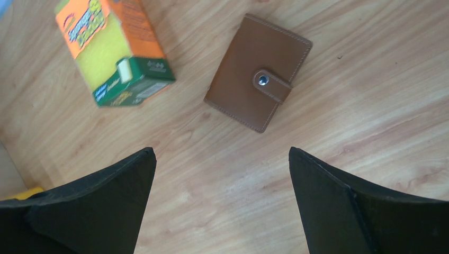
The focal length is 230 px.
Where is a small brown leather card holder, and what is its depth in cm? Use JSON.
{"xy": [267, 52], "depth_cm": 22.8}
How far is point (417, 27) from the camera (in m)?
0.200
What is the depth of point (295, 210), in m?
0.259
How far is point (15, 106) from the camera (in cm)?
40.2
